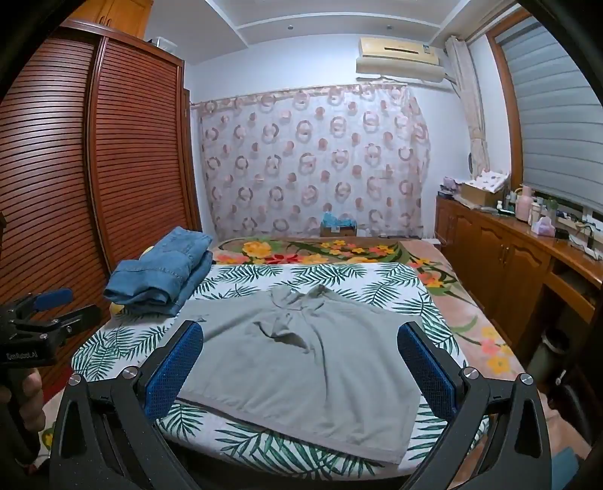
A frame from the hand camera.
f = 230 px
point (x=352, y=136) distance from lens:
6.1 ft
point (x=276, y=394) z distance from camera:
0.7 ft
nearer the camera, point (x=167, y=159) or point (x=230, y=226):
Point (x=167, y=159)
point (x=268, y=176) vs point (x=354, y=274) nearer:
Point (x=354, y=274)
point (x=280, y=174) depth from viewpoint:
6.8 ft
spatial distance point (x=352, y=136) to point (x=167, y=159):
5.0 ft
distance from point (x=354, y=274) to point (x=276, y=394):
1.0 ft
